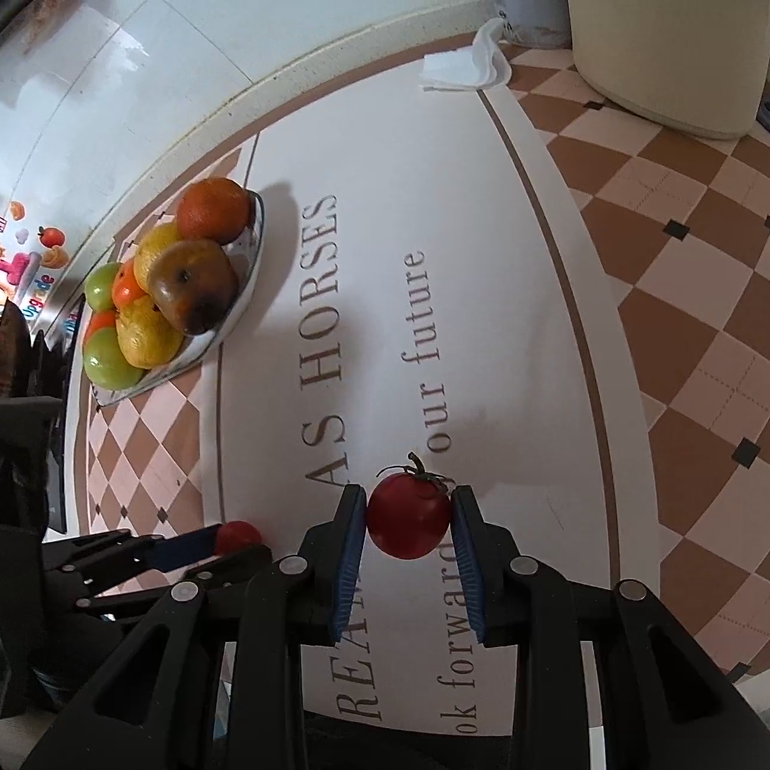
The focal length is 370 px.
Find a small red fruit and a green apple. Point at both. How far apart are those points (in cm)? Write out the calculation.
Small red fruit: at (407, 509), depth ~ 10.7 cm
Green apple: at (108, 370), depth ~ 22.0 cm
Offset in the image plane ~ 24.7 cm
Depth offset = 22.0 - 10.7 = 11.3 cm
Straight-line distance = sqrt(offset in the image plane**2 + depth offset**2) = sqrt(24.7**2 + 11.3**2) = 27.2 cm
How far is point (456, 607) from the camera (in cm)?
15.1
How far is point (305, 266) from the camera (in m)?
0.219
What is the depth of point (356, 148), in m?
0.229
